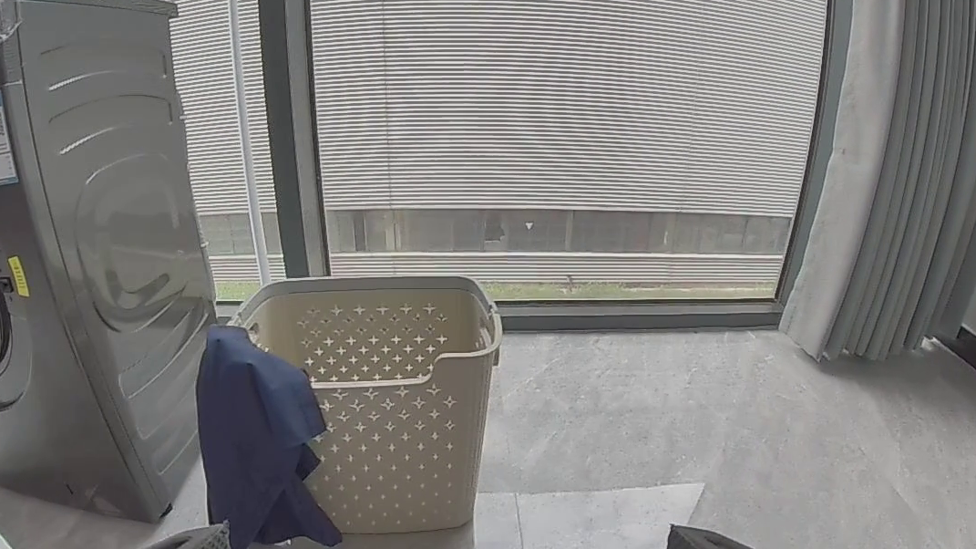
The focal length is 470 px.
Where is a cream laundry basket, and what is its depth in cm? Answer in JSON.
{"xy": [401, 359], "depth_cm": 84.8}
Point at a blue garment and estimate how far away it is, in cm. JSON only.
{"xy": [261, 412], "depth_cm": 54.1}
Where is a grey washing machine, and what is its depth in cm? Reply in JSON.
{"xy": [66, 398], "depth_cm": 57.1}
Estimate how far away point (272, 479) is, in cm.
56.9
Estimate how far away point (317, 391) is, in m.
0.577
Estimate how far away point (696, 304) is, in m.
1.362
